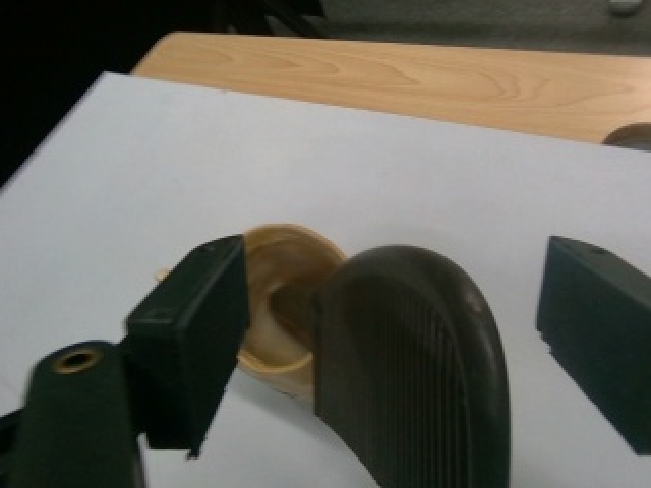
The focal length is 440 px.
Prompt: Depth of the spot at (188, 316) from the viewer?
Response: about 2.8 inches

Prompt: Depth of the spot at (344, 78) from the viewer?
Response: about 15.8 inches

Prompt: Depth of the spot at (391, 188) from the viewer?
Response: about 11.6 inches

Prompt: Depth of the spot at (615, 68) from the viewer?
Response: about 11.8 inches

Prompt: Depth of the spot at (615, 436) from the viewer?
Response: about 7.2 inches

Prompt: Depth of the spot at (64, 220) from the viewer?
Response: about 16.3 inches

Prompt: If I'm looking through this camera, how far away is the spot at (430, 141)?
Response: about 11.9 inches

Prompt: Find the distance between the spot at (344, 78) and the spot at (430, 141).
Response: about 5.5 inches

